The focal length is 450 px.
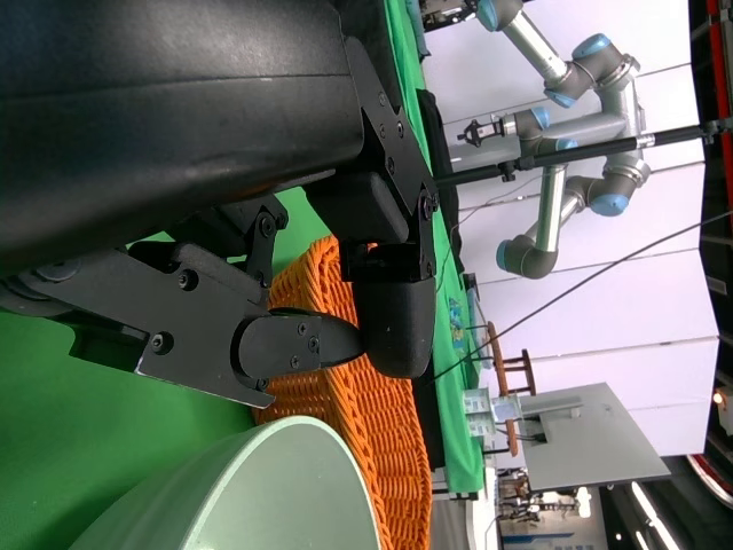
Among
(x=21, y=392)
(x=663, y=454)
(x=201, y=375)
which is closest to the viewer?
(x=201, y=375)

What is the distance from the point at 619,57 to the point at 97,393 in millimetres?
1785

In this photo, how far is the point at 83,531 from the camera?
18.3cm

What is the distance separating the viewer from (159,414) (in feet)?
0.775

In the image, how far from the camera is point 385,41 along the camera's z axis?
0.828 m

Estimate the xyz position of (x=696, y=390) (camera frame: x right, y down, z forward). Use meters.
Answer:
(1.452, 0.512, 1.987)

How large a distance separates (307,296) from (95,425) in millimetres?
122

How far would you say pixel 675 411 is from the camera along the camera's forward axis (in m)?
2.030

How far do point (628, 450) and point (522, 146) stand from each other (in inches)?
37.90

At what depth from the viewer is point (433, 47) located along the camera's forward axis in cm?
173.6

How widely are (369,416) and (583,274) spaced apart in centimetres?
174.6

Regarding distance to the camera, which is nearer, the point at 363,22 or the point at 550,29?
the point at 363,22

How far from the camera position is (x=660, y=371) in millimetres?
1977

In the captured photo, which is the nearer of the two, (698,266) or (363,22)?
(363,22)

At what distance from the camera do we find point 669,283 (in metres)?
1.858

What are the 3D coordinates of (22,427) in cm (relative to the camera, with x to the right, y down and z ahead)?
(-13.4, 5.8, 16.8)

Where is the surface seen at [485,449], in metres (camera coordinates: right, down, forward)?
(0.271, 0.424, 1.088)

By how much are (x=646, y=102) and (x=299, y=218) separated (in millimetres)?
1801

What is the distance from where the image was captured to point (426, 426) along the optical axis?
38.12 inches

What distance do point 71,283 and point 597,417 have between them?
1622 millimetres

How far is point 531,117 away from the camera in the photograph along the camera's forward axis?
55.17 inches

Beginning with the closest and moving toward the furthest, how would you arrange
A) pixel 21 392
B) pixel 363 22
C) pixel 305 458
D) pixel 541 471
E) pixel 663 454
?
1. pixel 21 392
2. pixel 305 458
3. pixel 363 22
4. pixel 541 471
5. pixel 663 454

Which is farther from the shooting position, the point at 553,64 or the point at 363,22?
the point at 553,64
